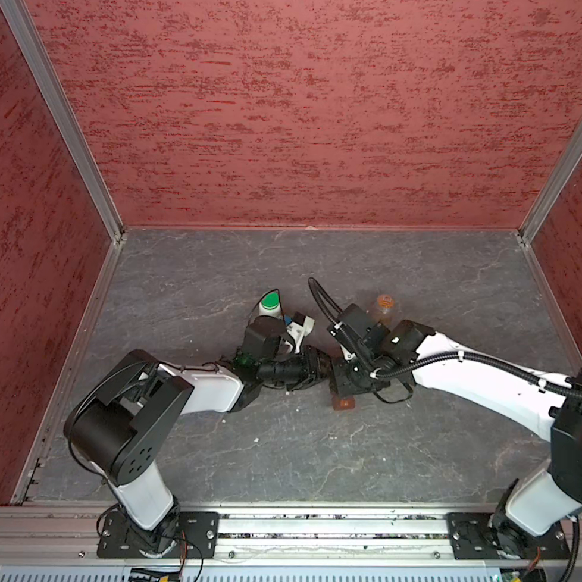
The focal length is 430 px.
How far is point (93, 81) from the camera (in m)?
0.938
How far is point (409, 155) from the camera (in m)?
1.067
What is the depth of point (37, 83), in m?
0.909
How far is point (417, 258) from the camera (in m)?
1.178
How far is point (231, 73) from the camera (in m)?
0.908
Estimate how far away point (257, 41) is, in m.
0.856
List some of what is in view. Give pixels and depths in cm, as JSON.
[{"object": "white slotted cable duct", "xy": [483, 581], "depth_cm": 72.3}, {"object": "aluminium front rail", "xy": [8, 537], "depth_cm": 78.0}]
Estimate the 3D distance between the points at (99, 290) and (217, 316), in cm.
36.5
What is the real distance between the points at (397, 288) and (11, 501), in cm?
94.9
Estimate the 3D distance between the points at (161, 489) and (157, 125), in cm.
78.1
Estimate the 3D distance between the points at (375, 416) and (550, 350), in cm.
45.4
